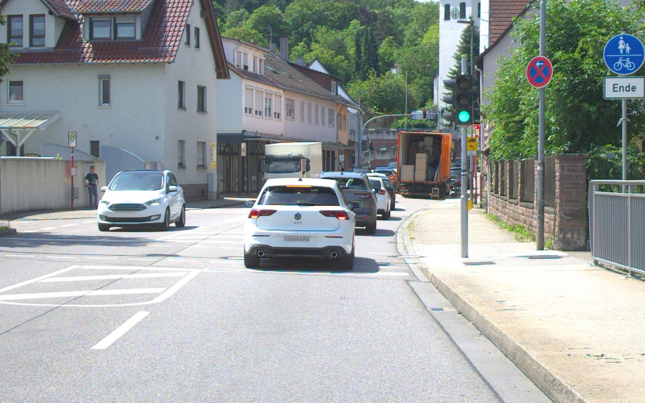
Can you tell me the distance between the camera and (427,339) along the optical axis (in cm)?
1227

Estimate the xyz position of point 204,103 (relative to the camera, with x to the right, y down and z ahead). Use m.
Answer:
(-5.99, -4.95, 66.33)

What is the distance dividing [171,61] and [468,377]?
53384mm

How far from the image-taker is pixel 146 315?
13660mm

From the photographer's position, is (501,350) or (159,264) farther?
(159,264)

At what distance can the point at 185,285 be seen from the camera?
1734cm

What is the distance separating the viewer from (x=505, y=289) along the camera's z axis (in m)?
16.4

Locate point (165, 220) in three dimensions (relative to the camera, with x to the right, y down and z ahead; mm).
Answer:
(-4061, 482, 33548)

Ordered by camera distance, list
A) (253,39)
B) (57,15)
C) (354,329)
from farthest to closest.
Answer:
1. (253,39)
2. (57,15)
3. (354,329)

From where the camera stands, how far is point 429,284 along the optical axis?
18.7 m

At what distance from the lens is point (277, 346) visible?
11.6 metres

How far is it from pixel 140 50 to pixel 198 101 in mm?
4590

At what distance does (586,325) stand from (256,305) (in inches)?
170

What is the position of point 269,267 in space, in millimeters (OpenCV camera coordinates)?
(-837, 1037, 20598)

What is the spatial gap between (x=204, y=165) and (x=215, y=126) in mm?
2890

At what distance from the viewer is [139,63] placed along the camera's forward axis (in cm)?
6234

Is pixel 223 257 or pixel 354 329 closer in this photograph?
pixel 354 329

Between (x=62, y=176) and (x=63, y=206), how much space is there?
1.10 meters

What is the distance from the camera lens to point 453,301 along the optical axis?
53.3ft

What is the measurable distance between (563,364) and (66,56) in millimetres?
55379

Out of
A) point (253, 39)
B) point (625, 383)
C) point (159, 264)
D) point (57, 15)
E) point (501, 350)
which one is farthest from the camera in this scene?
point (253, 39)

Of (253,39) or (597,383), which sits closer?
(597,383)

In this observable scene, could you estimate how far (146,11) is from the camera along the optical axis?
62.9m
